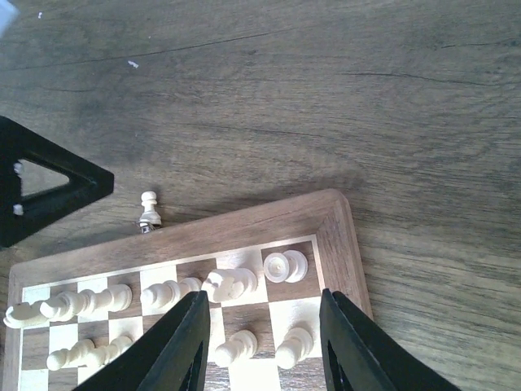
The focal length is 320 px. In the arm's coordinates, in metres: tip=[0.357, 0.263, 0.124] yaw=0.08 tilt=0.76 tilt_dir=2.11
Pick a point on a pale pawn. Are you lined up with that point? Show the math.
Pale pawn: at (225, 284)
Where the gripper would land, going straight down: (332, 289)
Error right in the picture ≈ -0.042 m
Error up in the picture ≈ 0.004 m
Picture right, in the arm's axes = (cos(yaw), sin(yaw)) = (cos(0.08), sin(0.08)) = (0.997, 0.080)
Picture up, in the arm's axes = (-sin(yaw), cos(yaw)) = (-0.080, 0.997)
Move = error right · picture right + error up · picture up = -0.042 · (0.997, 0.080) + 0.004 · (-0.080, 0.997) = (-0.042, 0.001) m
Goal = tip + move = (0.357, 0.263) + (-0.042, 0.001) = (0.315, 0.264) m
Distance to move = √((-0.042)² + 0.001²) = 0.042 m
Lined up (within 0.02 m)? 0.042 ≥ 0.02, so no
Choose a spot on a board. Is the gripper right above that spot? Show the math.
Board: at (278, 307)
Where the gripper would land, going straight down: (332, 289)
Error right in the picture ≈ -0.026 m
Error up in the picture ≈ -0.008 m
Picture right, in the arm's axes = (cos(yaw), sin(yaw)) = (cos(0.08), sin(0.08)) = (0.997, 0.080)
Picture up, in the arm's axes = (-sin(yaw), cos(yaw)) = (-0.080, 0.997)
Move = error right · picture right + error up · picture up = -0.026 · (0.997, 0.080) + (-0.008) · (-0.080, 0.997) = (-0.025, -0.010) m
Goal = tip + move = (0.357, 0.263) + (-0.025, -0.010) = (0.332, 0.253) m
Distance to move = √((-0.025)² + (-0.010)²) = 0.027 m
Lined up (within 0.02 m)? 0.027 ≥ 0.02, so no
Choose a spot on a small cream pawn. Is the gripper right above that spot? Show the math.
Small cream pawn: at (241, 345)
Where the gripper would land, going straight down: (332, 289)
Error right in the picture ≈ -0.041 m
Error up in the picture ≈ -0.028 m
Picture right, in the arm's axes = (cos(yaw), sin(yaw)) = (cos(0.08), sin(0.08)) = (0.997, 0.080)
Picture up, in the arm's axes = (-sin(yaw), cos(yaw)) = (-0.080, 0.997)
Move = error right · picture right + error up · picture up = -0.041 · (0.997, 0.080) + (-0.028) · (-0.080, 0.997) = (-0.039, -0.031) m
Goal = tip + move = (0.357, 0.263) + (-0.039, -0.031) = (0.318, 0.232) m
Distance to move = √((-0.039)² + (-0.031)²) = 0.050 m
Lined up (within 0.02 m)? 0.050 ≥ 0.02, so no
